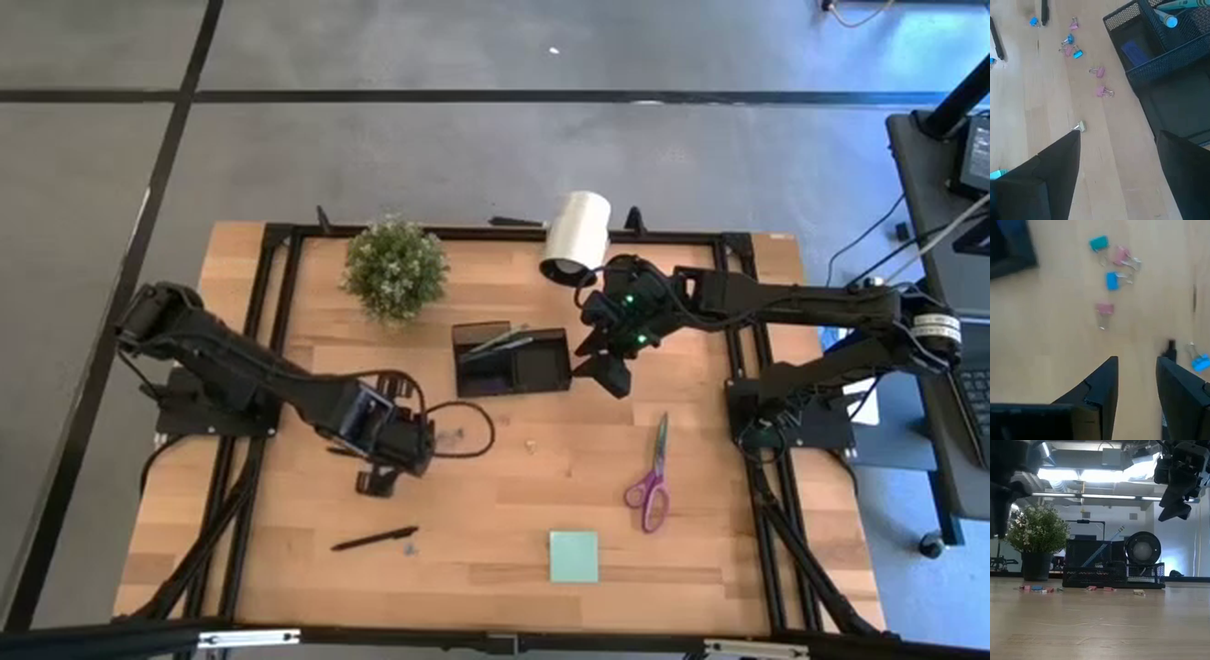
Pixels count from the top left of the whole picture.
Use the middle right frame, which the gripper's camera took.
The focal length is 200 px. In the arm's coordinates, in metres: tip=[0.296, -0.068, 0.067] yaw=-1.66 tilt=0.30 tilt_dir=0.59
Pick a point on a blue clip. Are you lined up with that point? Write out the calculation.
Blue clip: at (1201, 364)
Where the gripper would land: (1142, 342)
Offset right in the picture ≈ 0.055 m
Offset up in the picture ≈ -0.019 m
Picture right, in the arm's axes = (cos(yaw), sin(yaw)) = (cos(-1.66), sin(-1.66)) = (-0.089, -0.996)
Picture up, in the arm's axes = (-sin(yaw), cos(yaw)) = (0.996, -0.089)
Move = offset right × picture right + offset up × picture up = 0.055 × (-0.089, -0.996) + (-0.019) × (0.996, -0.089) = (-0.024, -0.053) m
New position = tip + move = (0.296, -0.068) + (-0.024, -0.053) = (0.272, -0.121) m
Distance to move = √((-0.024)² + (-0.053)²) = 0.058 m
Lined up (within 0.02 m)? 0.058 ≥ 0.02, so no
